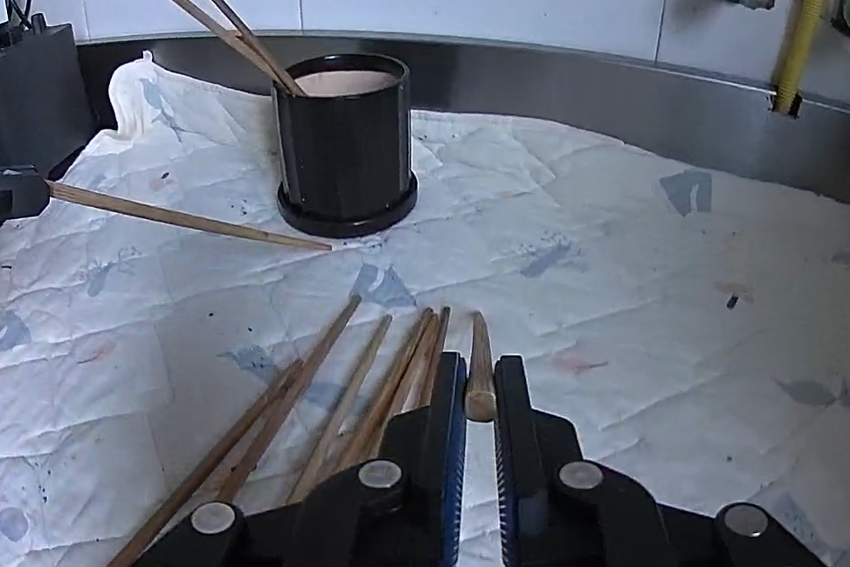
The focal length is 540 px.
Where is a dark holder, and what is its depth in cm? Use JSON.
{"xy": [342, 148], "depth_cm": 35.5}
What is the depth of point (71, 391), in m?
0.242
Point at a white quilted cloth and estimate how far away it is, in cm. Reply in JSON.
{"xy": [731, 338], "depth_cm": 30.9}
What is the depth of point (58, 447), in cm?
21.0
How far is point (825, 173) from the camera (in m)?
0.414
